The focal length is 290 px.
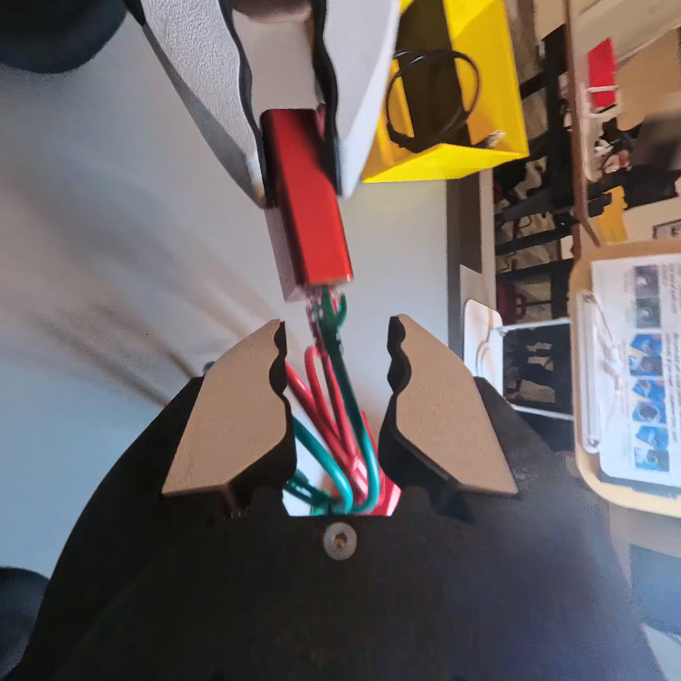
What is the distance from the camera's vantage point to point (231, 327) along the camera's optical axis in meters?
0.227

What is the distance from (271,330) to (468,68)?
1.853 feet

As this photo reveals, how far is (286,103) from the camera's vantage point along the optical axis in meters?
0.272

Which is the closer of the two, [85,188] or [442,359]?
[442,359]

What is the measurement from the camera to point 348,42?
8.7 centimetres

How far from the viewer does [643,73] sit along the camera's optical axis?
4.518ft

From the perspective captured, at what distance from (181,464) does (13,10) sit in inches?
9.67

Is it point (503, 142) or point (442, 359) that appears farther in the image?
point (503, 142)

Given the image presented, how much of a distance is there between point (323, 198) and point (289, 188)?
13mm

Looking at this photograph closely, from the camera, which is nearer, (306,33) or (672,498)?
(306,33)

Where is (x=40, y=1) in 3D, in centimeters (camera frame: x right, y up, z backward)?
(-15.8, 17.8, -15.0)

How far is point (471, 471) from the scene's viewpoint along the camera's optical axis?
0.065 m

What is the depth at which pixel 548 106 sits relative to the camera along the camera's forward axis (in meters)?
1.555

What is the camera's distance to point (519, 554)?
0.051 metres

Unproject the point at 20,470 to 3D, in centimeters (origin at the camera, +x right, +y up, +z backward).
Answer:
(-16.8, -6.8, -15.0)

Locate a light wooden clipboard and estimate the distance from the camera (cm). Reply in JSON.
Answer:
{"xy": [634, 372], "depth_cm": 36.7}

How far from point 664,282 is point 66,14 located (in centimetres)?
60.7

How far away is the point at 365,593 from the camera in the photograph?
0.143 ft

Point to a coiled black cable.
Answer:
[435,99]
